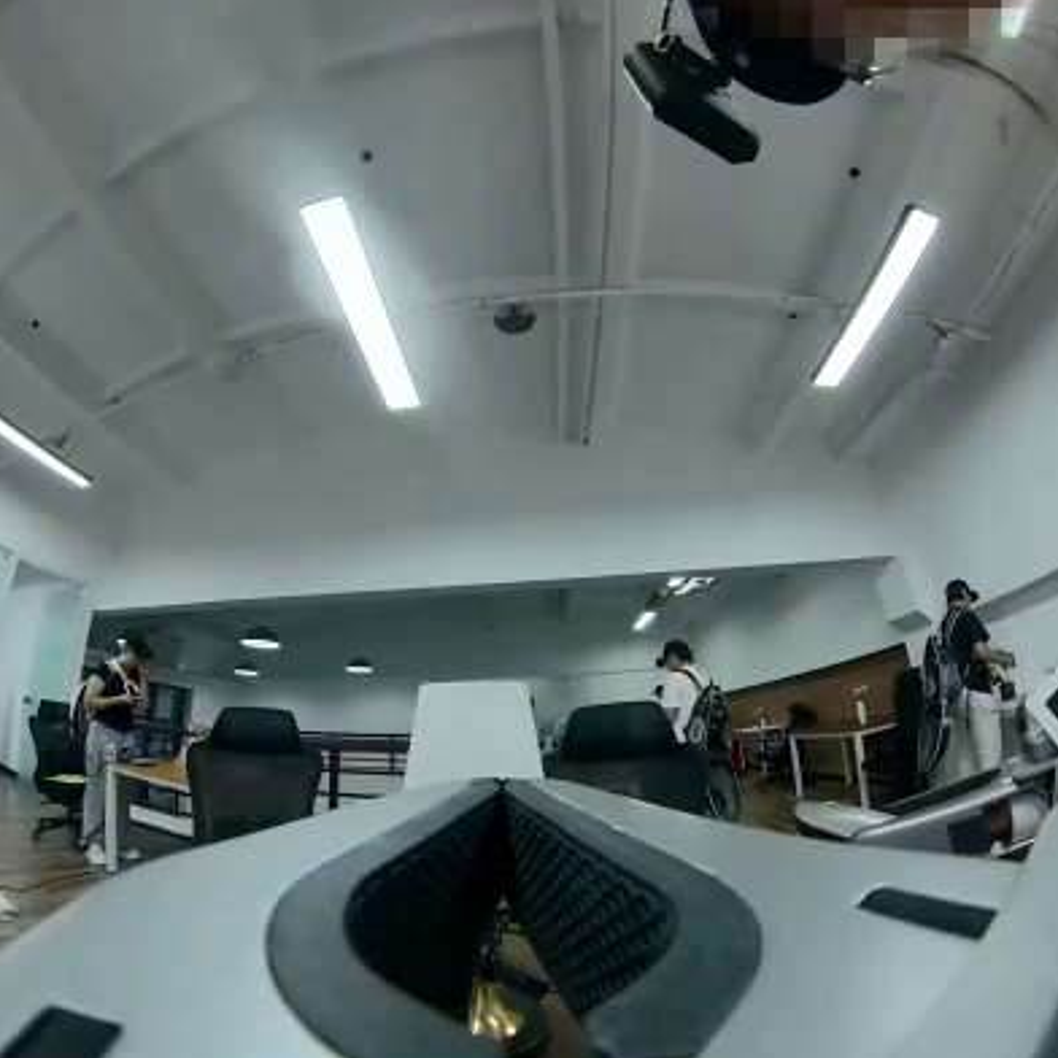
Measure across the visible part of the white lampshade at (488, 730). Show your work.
True span ≈ 12.3 cm
Edge pixels: (412, 737), (536, 726)
Apparent span = √((536 - 412)² + (737 - 726)²) = 124 px
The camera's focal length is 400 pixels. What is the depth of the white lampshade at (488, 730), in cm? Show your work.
Distance = focal length · true span / apparent span = 400 · 12.3 / 124 = 39.7 cm
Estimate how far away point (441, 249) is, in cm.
207.8
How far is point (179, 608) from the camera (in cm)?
344.1
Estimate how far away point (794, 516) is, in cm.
312.4
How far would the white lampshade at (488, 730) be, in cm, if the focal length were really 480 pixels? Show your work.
Distance = focal length · true span / apparent span = 480 · 12.3 / 124 = 47.6 cm
